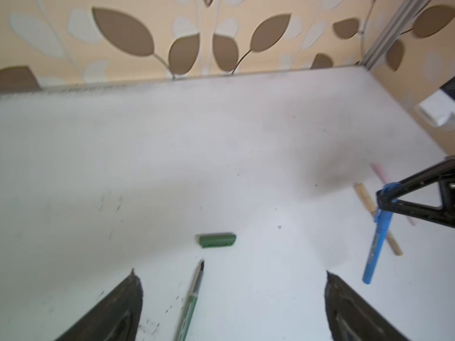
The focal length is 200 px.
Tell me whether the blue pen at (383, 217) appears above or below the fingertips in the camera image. above
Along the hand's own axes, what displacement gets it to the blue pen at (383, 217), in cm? right: 19.4 centimeters, down: 7.0 centimeters, forward: 13.7 centimeters
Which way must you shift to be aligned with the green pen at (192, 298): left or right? left
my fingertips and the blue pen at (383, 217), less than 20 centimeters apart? no
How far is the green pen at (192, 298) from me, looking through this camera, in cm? approximately 26.2 centimeters
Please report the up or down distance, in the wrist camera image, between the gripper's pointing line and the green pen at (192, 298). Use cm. down: 16.8 centimeters
